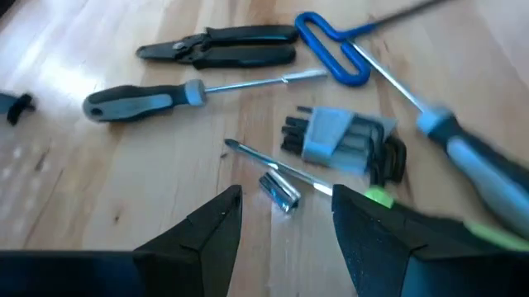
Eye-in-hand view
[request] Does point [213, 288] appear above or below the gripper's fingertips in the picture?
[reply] below
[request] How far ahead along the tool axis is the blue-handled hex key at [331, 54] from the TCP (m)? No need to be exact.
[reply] 0.15
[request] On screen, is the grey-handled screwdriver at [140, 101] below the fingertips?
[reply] no
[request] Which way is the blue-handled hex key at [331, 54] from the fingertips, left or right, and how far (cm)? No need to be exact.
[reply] right: 5
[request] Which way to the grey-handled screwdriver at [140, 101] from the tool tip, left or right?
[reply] left
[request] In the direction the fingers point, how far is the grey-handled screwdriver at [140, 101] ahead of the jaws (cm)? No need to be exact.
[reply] 12
